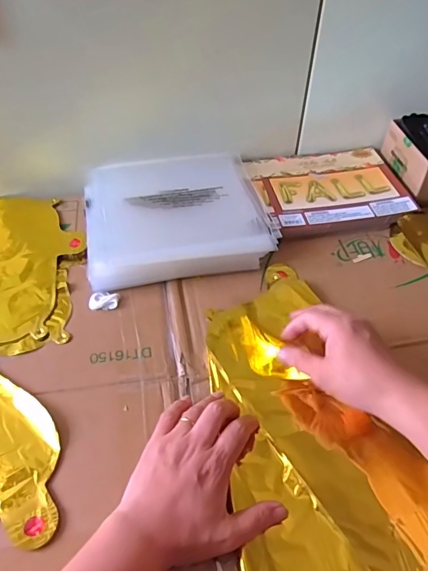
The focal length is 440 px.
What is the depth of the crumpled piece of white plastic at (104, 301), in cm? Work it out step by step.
Opposite edges: (88, 301), (119, 301)
Physical span ≈ 3.5 cm
Apparent span = 119 − 88 = 31 px
Depth = focal length × physical span ÷ apparent span = 440 × 3.5 ÷ 31 = 49.7 cm
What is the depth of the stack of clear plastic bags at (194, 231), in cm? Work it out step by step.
Opposite edges: (86, 261), (279, 232)
Physical span ≈ 26.0 cm
Apparent span = √((279 − 86)² + (261 − 232)²) = 195 px
Depth = focal length × physical span ÷ apparent span = 440 × 26.0 ÷ 195 = 58.7 cm
